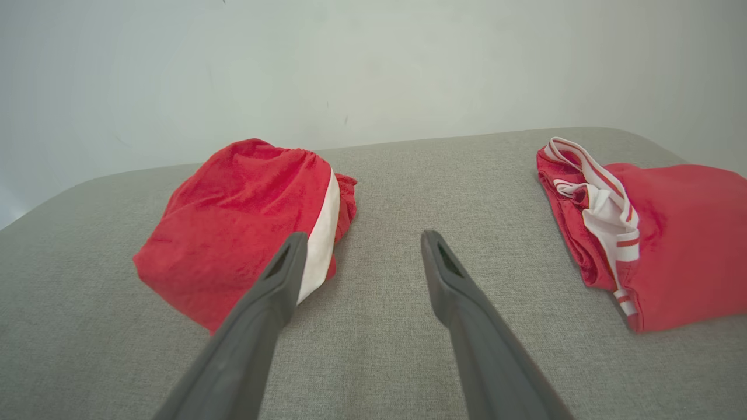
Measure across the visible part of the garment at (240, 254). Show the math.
Real span ≈ 14.7 cm
Endpoints: (196, 321), (308, 151)
Span in pixels = √((308 − 196)² + (321 − 151)²) = 204 px
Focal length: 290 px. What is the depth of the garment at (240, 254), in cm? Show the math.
Distance = focal length × real span / span in pixels = 290 × 14.7 / 204 = 20.9 cm
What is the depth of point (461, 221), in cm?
26.1
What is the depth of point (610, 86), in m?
0.515
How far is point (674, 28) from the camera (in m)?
0.449
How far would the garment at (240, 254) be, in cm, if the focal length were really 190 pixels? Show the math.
Distance = focal length × real span / span in pixels = 190 × 14.7 / 204 = 13.7 cm
